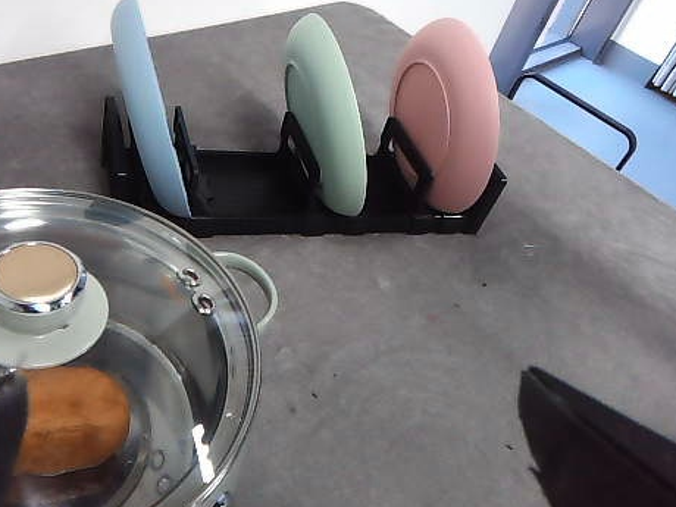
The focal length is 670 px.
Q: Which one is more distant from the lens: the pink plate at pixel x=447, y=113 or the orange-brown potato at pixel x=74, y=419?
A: the pink plate
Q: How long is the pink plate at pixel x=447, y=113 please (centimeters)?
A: around 19 cm
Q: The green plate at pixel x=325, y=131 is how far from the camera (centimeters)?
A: around 60 cm
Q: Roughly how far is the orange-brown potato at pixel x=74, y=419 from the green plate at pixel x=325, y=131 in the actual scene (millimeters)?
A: around 334 mm
